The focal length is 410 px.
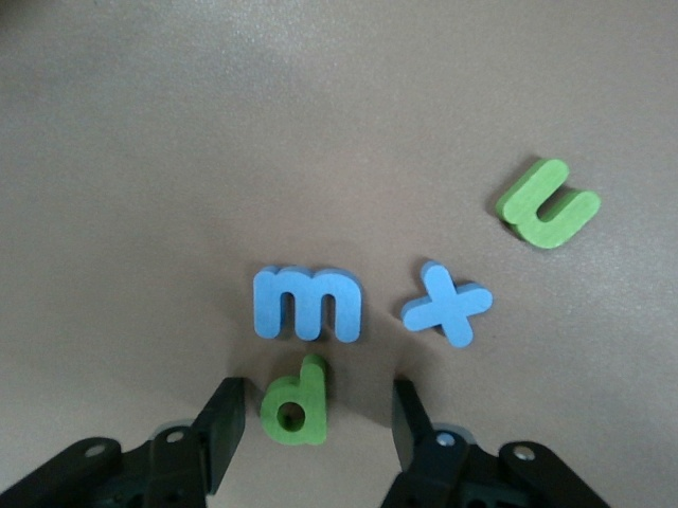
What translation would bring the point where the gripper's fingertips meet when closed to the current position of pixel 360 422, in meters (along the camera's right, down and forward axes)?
(0.017, 0.000, -0.010)

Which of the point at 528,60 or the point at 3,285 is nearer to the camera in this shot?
the point at 528,60

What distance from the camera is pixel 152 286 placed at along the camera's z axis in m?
0.147

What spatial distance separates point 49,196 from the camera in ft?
0.469

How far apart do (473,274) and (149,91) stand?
124 mm

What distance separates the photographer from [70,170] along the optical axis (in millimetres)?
141

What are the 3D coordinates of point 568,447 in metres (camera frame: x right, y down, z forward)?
(0.084, 0.070, 0.151)

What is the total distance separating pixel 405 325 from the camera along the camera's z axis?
0.138m

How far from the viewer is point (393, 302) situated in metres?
0.144

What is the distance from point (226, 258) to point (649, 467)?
0.567 feet

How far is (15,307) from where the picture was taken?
0.152 meters

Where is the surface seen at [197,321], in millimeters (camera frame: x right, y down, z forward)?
(-53, 23, 149)

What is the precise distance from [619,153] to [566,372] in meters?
0.076

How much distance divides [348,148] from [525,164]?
2.29 inches

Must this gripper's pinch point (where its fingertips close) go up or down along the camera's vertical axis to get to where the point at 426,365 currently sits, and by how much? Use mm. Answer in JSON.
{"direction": "up", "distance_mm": 24}

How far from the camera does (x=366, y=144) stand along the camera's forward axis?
0.134 m

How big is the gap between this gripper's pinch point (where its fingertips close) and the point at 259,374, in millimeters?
31

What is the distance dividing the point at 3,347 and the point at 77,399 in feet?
0.111

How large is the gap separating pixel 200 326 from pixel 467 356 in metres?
0.097

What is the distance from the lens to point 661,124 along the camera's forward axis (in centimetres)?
12.8

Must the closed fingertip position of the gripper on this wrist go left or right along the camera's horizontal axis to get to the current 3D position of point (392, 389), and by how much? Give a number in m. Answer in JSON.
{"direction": "right", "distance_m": 0.029}

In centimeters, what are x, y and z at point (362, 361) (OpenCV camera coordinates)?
(0.7, 3.7, 14.9)

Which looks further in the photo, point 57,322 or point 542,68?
point 57,322

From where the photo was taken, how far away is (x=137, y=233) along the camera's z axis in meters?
0.144
